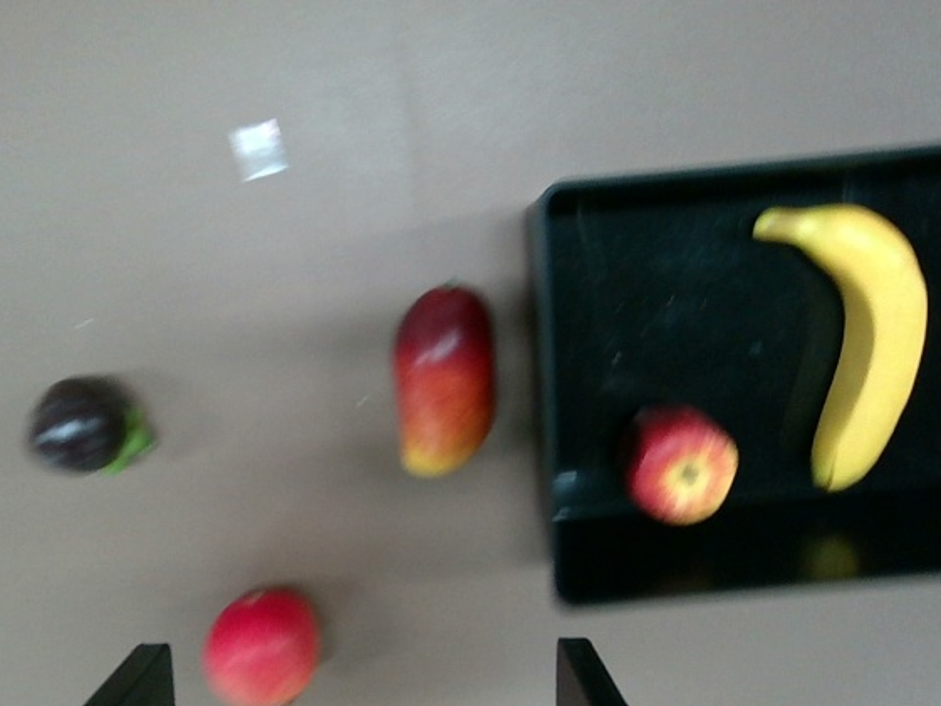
(1) Exercise: find the lateral displacement from the fingertips to the banana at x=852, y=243. Roughly is fine.
Solution: right: 27 cm
(2) What is the forward (approach-axis) distance from the jaw tips to the banana? Roughly is fine.
Solution: 23 cm
(3) on the wrist cam picture how far up or down is the banana from where the fingers aim
Roughly is fine.
Solution: up: 14 cm
